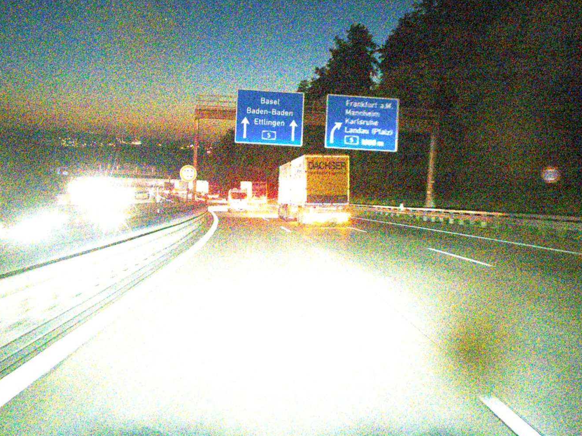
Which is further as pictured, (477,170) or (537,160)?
(477,170)

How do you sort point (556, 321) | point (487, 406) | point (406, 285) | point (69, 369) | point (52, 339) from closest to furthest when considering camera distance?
point (487, 406)
point (69, 369)
point (52, 339)
point (556, 321)
point (406, 285)

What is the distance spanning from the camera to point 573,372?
21.5ft

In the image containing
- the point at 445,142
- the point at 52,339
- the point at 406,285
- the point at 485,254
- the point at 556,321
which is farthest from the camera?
the point at 445,142

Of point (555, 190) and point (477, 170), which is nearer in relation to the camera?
point (555, 190)

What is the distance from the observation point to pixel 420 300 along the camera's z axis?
10.9 m

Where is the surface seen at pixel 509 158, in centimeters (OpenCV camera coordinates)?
(1336, -346, 4333)

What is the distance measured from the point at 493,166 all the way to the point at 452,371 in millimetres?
39473

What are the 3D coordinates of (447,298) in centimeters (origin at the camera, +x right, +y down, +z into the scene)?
(248, 121, 1124)

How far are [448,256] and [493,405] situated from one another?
14264 millimetres

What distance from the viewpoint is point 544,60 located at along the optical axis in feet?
196

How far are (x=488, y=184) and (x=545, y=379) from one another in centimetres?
4401

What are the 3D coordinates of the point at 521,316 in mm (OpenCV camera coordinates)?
(3089, 1256, 9509)

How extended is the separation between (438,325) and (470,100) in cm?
5837

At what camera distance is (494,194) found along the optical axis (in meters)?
48.0

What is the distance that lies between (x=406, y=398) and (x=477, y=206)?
46.8 meters

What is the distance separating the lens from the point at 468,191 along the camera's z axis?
5241cm

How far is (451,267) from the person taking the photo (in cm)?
1632

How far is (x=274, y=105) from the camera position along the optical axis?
5486cm

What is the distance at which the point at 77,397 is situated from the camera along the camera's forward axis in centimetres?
560

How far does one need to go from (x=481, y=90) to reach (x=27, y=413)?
208 ft

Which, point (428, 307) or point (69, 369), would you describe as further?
point (428, 307)

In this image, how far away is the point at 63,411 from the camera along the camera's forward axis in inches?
205
